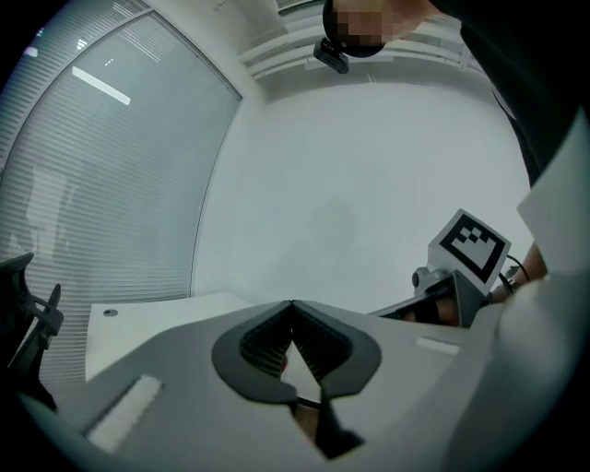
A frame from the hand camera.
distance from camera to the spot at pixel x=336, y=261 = 74.8cm
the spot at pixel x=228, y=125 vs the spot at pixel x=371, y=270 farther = the spot at pixel x=228, y=125
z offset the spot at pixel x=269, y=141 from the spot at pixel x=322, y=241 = 25.9cm
